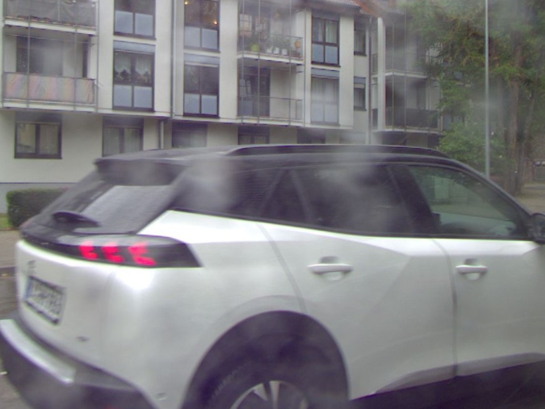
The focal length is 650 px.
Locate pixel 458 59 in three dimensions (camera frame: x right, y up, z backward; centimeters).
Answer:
(857, 647, -3090)

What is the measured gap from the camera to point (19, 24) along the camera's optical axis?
21.6 metres

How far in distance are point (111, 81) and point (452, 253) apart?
21.8 meters

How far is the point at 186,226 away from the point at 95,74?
21.8 meters

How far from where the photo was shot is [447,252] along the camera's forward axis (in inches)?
135

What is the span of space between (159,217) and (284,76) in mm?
28169

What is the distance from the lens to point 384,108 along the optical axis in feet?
108

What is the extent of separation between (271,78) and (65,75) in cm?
1091

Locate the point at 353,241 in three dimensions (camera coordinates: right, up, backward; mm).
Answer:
(370, -158, -3106)

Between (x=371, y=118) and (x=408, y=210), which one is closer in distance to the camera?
(x=408, y=210)

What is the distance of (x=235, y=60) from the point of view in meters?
28.9

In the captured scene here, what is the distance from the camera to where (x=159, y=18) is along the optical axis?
24.5 meters

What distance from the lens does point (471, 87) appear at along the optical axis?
101ft

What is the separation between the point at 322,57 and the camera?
30.4m

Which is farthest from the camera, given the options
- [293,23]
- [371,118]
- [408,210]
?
[371,118]

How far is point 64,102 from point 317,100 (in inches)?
504

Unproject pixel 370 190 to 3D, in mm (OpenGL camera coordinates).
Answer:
(470, 66, -3249)

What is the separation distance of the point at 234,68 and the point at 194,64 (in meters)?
2.55

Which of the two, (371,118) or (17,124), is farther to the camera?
(371,118)

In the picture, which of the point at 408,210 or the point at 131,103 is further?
the point at 131,103

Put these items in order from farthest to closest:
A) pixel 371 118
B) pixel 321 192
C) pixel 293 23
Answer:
pixel 371 118 > pixel 293 23 > pixel 321 192

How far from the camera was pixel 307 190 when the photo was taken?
117 inches

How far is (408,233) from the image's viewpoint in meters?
3.26
